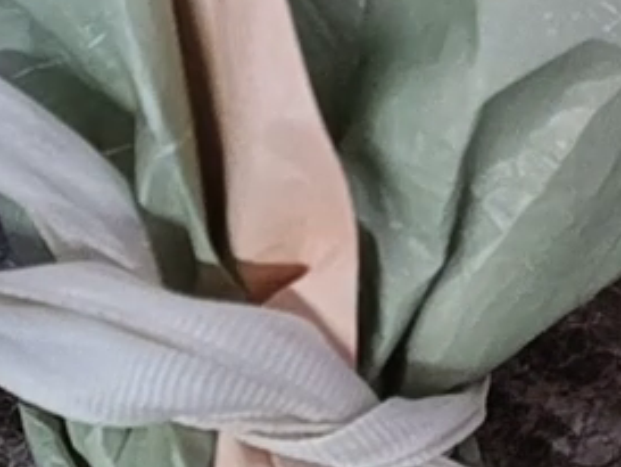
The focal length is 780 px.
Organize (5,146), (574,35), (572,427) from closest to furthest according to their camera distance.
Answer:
1. (574,35)
2. (5,146)
3. (572,427)

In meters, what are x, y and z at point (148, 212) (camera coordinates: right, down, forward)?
(-0.015, -0.002, 0.073)

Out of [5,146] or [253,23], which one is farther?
[5,146]

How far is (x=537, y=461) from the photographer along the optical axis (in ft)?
0.335

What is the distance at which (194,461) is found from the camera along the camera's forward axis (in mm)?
67

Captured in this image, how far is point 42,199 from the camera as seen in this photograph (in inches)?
3.02

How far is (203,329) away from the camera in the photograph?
0.066 m

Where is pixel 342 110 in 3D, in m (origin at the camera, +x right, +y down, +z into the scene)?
(0.003, -0.011, 0.069)

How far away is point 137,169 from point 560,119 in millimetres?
39

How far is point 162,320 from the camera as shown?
0.066 meters

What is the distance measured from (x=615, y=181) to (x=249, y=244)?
0.111 feet

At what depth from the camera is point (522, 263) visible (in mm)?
68

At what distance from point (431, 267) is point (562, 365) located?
4.8cm

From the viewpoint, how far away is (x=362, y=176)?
0.065 metres

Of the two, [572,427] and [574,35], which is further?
[572,427]

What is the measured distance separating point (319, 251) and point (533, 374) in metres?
0.052

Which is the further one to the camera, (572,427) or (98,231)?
(572,427)

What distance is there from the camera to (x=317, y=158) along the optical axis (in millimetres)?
62

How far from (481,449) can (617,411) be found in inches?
0.78

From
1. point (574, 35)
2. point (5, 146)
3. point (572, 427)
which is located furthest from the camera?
point (572, 427)

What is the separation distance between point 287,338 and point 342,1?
0.099ft

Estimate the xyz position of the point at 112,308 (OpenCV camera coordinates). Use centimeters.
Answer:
(-1.7, 0.7, 6.7)

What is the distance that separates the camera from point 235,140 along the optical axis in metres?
0.065
